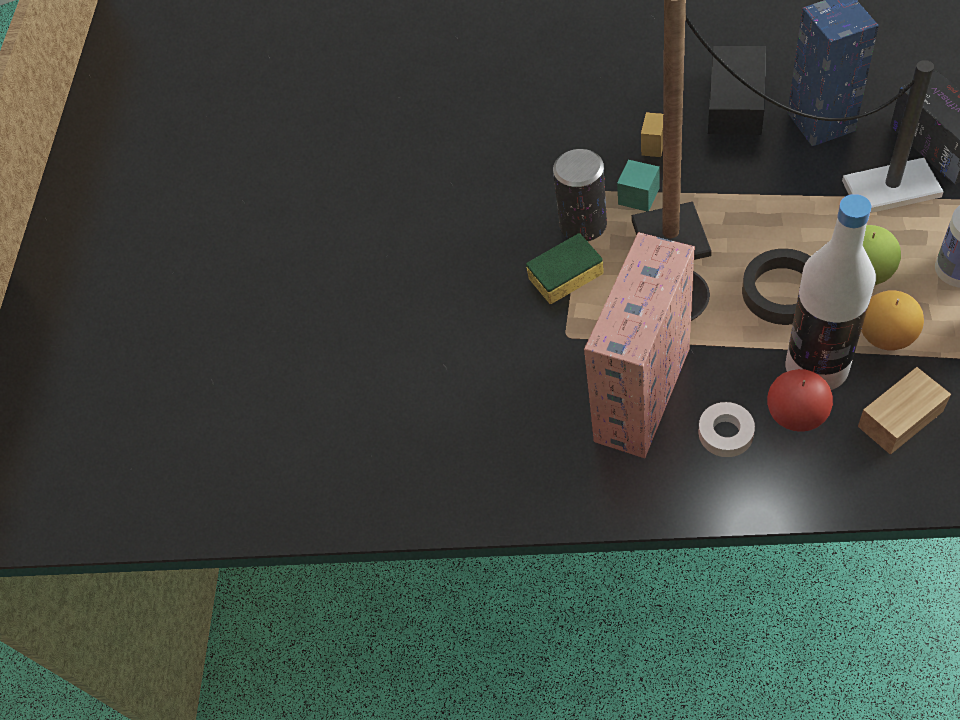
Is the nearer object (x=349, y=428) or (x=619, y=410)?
(x=619, y=410)

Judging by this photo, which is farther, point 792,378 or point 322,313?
point 322,313

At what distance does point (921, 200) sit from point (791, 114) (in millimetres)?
229

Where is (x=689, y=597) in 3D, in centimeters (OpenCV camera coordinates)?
(42.4, 48.0, 212.9)

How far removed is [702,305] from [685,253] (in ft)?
0.673

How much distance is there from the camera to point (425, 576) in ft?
7.326

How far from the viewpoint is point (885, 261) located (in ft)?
4.268

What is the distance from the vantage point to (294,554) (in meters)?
1.265

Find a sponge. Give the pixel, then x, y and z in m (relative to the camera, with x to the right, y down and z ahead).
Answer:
[565, 268], at (0.113, -0.121, 1.396)

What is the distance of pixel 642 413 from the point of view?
117.7 centimetres

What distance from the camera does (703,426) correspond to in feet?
4.131

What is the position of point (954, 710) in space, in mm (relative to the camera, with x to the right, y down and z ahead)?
(877, 648, 1946)

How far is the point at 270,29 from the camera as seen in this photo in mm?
1801

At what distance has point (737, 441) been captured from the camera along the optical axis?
4.076 ft

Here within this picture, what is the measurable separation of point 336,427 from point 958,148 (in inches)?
35.01

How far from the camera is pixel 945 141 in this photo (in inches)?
54.96

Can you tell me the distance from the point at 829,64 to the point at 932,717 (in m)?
1.253

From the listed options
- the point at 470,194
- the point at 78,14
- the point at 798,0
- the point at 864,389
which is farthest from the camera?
the point at 78,14
